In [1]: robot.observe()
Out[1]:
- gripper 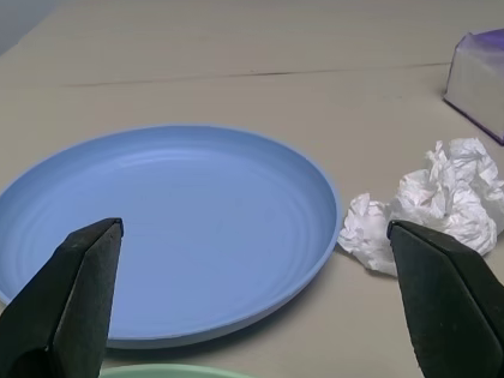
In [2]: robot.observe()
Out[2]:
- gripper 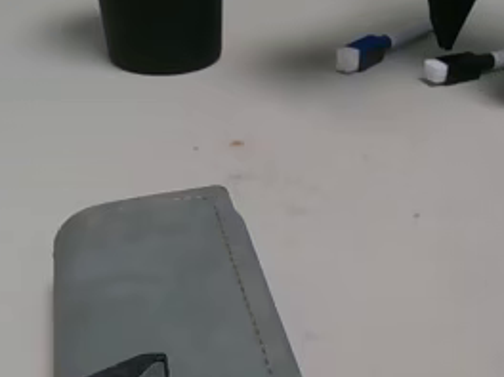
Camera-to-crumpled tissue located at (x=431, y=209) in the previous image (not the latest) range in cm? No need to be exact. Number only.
24
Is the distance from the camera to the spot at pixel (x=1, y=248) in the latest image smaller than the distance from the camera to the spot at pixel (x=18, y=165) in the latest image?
yes
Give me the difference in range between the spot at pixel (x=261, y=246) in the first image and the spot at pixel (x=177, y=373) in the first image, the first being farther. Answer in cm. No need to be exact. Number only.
7
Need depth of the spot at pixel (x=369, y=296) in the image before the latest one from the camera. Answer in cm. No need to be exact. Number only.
23
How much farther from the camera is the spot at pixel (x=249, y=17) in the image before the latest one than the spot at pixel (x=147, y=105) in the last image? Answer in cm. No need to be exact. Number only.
38
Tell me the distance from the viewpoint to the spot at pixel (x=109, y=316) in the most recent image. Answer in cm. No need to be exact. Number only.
19
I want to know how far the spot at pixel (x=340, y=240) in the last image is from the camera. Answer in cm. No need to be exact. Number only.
26
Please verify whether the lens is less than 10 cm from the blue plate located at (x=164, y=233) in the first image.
no
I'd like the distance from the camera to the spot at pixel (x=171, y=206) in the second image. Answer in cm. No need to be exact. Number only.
23
